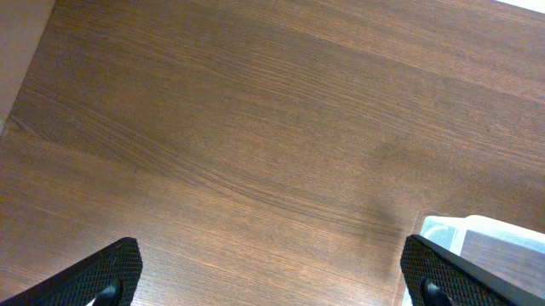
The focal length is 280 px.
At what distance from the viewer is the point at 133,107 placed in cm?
42.0

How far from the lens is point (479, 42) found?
0.436m

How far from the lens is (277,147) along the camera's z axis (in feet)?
1.356

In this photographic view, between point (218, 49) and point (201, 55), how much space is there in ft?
0.092

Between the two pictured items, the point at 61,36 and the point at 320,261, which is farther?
the point at 61,36

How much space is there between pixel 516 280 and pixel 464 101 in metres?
0.270

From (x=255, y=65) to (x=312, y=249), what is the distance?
0.288 metres

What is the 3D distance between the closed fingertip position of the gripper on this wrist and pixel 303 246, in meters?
0.320

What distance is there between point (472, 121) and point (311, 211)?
28.4 cm

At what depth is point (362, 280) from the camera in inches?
15.39

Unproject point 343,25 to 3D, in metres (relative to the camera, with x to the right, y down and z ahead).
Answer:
(0.110, -0.204, 0.438)

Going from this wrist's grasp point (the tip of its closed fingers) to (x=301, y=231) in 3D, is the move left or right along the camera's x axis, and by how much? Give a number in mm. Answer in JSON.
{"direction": "right", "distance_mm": 40}

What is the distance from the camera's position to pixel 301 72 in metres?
0.428

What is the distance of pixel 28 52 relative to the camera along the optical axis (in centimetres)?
42.5

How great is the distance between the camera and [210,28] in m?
0.436

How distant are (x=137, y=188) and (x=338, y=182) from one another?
296 millimetres

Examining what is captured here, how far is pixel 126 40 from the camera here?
43.4 centimetres

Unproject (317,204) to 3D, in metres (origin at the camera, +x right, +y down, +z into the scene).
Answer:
(0.062, 0.074, 0.403)

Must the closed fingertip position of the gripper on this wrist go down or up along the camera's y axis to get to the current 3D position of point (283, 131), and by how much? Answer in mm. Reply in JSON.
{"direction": "up", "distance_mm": 68}

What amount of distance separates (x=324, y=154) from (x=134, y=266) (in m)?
0.344

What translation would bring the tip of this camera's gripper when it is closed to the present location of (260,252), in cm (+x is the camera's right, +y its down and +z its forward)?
(-2.0, 10.8, 30.0)

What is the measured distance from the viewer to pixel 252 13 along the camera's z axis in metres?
0.440

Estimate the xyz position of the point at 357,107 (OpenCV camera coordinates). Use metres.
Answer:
(0.126, -0.071, 0.422)

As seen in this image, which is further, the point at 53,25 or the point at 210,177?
the point at 53,25

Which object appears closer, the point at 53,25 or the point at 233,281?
the point at 233,281
